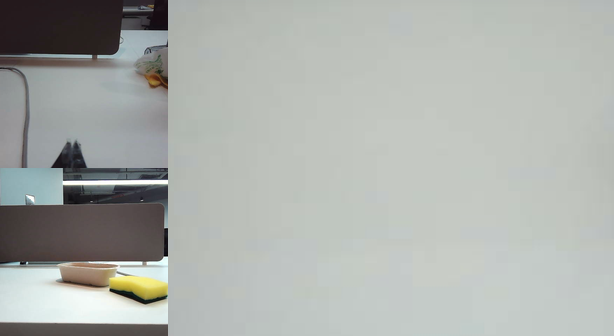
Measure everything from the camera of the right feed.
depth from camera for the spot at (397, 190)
approx. 330 millimetres

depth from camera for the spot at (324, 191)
approx. 329 millimetres

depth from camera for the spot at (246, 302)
approx. 274 millimetres

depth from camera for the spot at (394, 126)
approx. 373 millimetres

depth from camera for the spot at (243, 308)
approx. 271 millimetres

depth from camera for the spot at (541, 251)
approx. 300 millimetres

